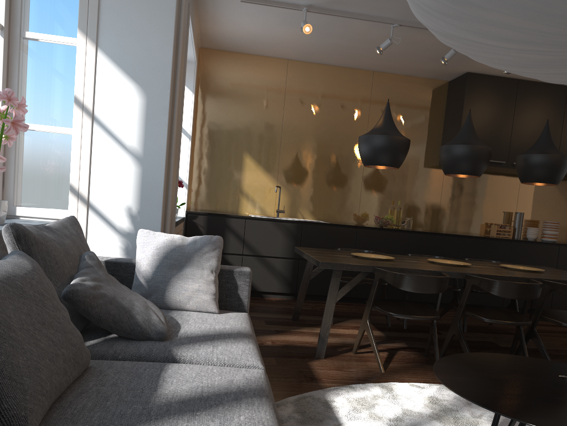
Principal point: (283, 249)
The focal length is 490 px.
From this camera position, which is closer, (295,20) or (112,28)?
(112,28)

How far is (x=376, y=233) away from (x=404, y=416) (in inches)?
127

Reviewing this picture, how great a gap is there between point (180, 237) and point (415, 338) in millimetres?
2427

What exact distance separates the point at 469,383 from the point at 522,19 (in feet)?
3.94

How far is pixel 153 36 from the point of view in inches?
118

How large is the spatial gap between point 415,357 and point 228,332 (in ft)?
6.27

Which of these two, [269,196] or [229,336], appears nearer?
[229,336]

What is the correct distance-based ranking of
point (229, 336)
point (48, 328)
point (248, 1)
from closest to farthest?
point (48, 328), point (229, 336), point (248, 1)

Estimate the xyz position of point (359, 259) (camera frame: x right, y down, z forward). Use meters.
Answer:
(0.59, 0.07, 3.79)

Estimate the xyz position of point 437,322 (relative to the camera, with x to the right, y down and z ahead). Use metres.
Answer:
(1.56, 0.74, 4.98)

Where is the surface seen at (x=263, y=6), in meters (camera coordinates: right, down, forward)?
(-0.18, -2.18, 4.40)

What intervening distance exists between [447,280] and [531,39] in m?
2.29

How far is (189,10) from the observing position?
3.84m

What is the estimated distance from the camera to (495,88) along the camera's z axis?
5.80 metres

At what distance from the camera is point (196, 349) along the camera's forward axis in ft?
6.48

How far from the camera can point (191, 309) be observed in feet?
8.46

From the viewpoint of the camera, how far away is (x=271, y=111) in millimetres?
5930

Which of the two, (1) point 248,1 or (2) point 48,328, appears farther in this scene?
(1) point 248,1

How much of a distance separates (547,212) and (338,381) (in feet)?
16.3

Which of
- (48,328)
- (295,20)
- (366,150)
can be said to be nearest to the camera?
(48,328)

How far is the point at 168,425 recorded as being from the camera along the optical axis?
1.28 meters

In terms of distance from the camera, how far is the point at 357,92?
19.9 ft

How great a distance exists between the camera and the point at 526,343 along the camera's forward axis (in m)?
3.71
